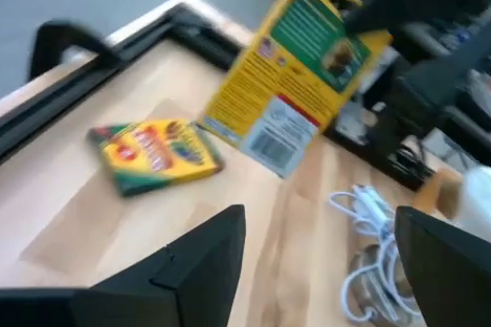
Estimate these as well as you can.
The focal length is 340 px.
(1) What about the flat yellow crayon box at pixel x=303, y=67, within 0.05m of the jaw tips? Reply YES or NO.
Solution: NO
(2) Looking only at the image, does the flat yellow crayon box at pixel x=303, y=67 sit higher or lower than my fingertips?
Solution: higher
